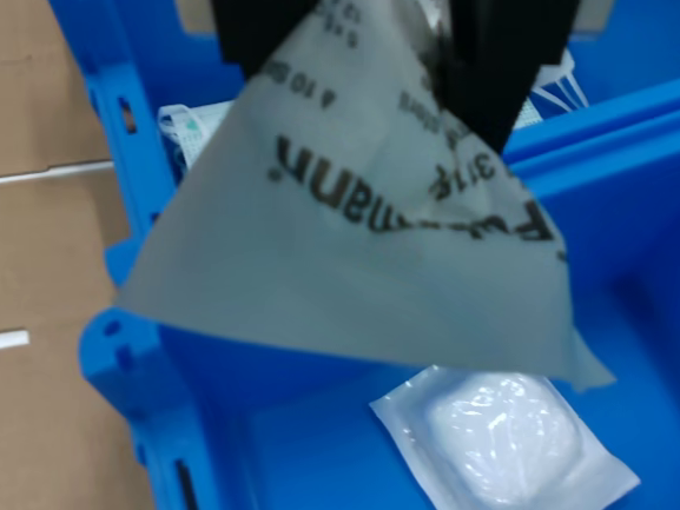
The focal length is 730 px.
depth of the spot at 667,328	32 cm
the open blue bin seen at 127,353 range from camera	20 cm
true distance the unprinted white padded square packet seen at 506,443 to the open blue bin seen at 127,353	15 cm
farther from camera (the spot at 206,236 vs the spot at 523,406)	The spot at 523,406
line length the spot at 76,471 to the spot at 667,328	25 cm
